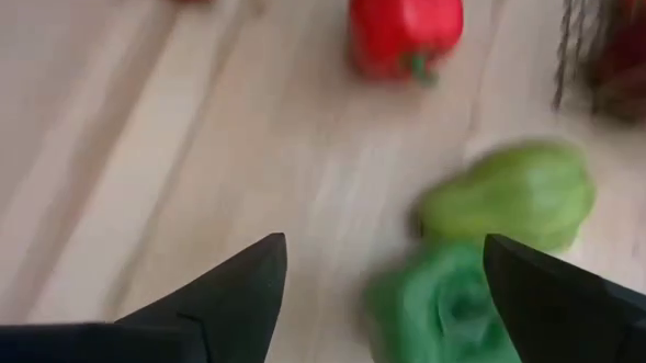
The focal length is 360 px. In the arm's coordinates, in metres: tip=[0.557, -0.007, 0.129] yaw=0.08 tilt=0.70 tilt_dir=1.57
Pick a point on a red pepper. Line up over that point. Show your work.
Red pepper: pixel (406, 24)
Spot straight below the gripper: (358, 283)
Offset right in the image ≈ 0.023 m
Offset up in the image ≈ 0.142 m
Image right, in the arm's axes = (cos(yaw), sin(yaw)) = (cos(0.08), sin(0.08)) = (0.997, 0.080)
Image up, in the arm's axes = (-sin(yaw), cos(yaw)) = (-0.080, 0.997)
Move = offset right × image right + offset up × image up = 0.023 × (0.997, 0.080) + 0.142 × (-0.080, 0.997) = (0.012, 0.143) m
New position = tip + move = (0.557, -0.007) + (0.012, 0.143) = (0.569, 0.136) m
Distance to move = √(0.012² + 0.143²) = 0.144 m
Lined up to begin with (within 0.02 m)? 0.144 ≥ 0.02, so no
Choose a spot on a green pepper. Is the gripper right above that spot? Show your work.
Green pepper: pixel (520, 197)
Spot straight below the gripper: (358, 283)
Offset right in the image ≈ 0.086 m
Offset up in the image ≈ 0.041 m
Image right, in the arm's axes = (cos(yaw), sin(yaw)) = (cos(0.08), sin(0.08)) = (0.997, 0.080)
Image up, in the arm's axes = (-sin(yaw), cos(yaw)) = (-0.080, 0.997)
Move = offset right × image right + offset up × image up = 0.086 × (0.997, 0.080) + 0.041 × (-0.080, 0.997) = (0.082, 0.048) m
New position = tip + move = (0.557, -0.007) + (0.082, 0.048) = (0.639, 0.041) m
Distance to move = √(0.082² + 0.048²) = 0.095 m
Lined up (within 0.02 m)? 0.095 ≥ 0.02, so no
